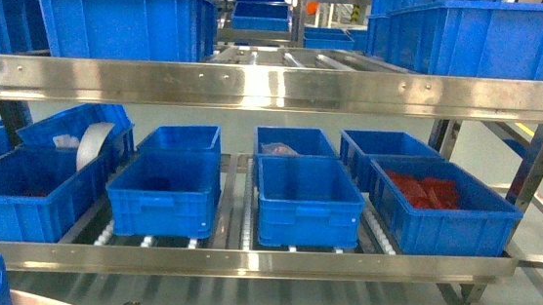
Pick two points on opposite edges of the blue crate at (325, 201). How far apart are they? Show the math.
Real size ≈ 31.4 cm
Opposite edges: (259, 200), (363, 203)
Size in the image = √((363 - 259)² + (203 - 200)²) = 104 px
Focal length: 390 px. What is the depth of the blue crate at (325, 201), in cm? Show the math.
Distance = focal length × real size / size in the image = 390 × 31.4 / 104 = 117.8 cm
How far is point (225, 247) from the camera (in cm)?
124.4
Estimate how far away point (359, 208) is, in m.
1.19
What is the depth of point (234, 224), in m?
1.41
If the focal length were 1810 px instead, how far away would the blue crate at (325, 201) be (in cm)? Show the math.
Distance = focal length × real size / size in the image = 1810 × 31.4 / 104 = 546.5 cm
